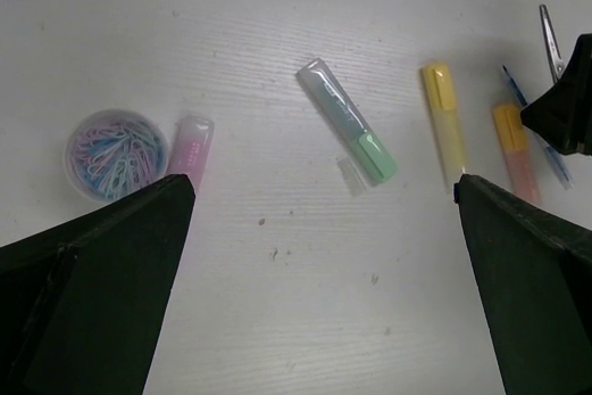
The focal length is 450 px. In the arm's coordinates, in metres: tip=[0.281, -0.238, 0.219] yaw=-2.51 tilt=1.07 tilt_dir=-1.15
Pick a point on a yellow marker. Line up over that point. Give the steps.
Yellow marker: pixel (438, 77)
Spot straight below the gripper: (238, 193)
Gap right in the image ≈ 0.170 m
Gap up in the image ≈ 0.101 m
Image right, in the arm's axes = (cos(yaw), sin(yaw)) = (cos(-2.51), sin(-2.51)) = (-0.807, -0.590)
Image up, in the arm's axes = (-sin(yaw), cos(yaw)) = (0.590, -0.807)
Move = gap right * image right + gap up * image up = 0.170 * (-0.807, -0.590) + 0.101 * (0.590, -0.807) = (-0.078, -0.182) m
Goal = tip + move = (0.281, -0.238) + (-0.078, -0.182) = (0.203, -0.420) m
Distance to move = sqrt((-0.078)^2 + (-0.182)^2) = 0.198 m
Lined up already (within 0.02 m)? 0.198 >= 0.02, so no
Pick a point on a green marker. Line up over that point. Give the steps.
Green marker: pixel (317, 77)
Spot straight below the gripper: (238, 193)
Gap right in the image ≈ 0.059 m
Gap up in the image ≈ 0.093 m
Image right, in the arm's axes = (cos(yaw), sin(yaw)) = (cos(-2.51), sin(-2.51)) = (-0.807, -0.590)
Image up, in the arm's axes = (-sin(yaw), cos(yaw)) = (0.590, -0.807)
Move = gap right * image right + gap up * image up = 0.059 * (-0.807, -0.590) + 0.093 * (0.590, -0.807) = (0.007, -0.110) m
Goal = tip + move = (0.281, -0.238) + (0.007, -0.110) = (0.288, -0.348) m
Distance to move = sqrt(0.007^2 + (-0.110)^2) = 0.110 m
Lined up already (within 0.02 m)? 0.110 >= 0.02, so no
